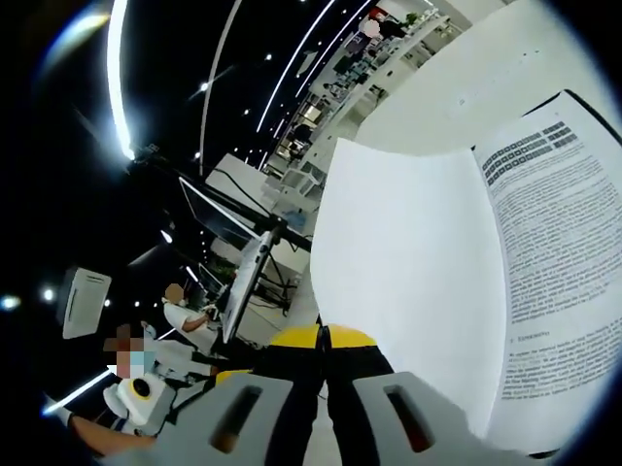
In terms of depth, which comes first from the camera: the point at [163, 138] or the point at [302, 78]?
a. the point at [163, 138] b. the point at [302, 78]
a. the point at [163, 138]
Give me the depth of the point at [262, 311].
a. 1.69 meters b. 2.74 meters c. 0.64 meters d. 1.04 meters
a. 1.69 meters
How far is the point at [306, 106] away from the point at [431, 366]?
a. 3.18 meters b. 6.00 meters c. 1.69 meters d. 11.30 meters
b. 6.00 meters
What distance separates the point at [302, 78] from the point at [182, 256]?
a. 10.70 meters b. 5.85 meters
b. 5.85 meters
